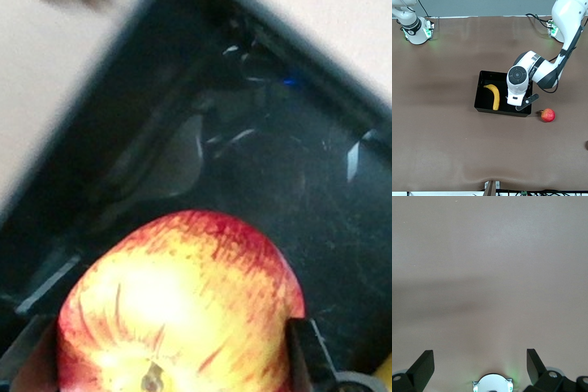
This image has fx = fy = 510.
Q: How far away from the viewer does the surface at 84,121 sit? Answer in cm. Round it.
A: 19 cm
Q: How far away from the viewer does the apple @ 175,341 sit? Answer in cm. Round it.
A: 13 cm
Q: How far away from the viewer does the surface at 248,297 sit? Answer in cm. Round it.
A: 14 cm
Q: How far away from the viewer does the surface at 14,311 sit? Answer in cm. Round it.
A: 32 cm
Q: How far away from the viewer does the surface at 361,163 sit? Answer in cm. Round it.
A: 25 cm
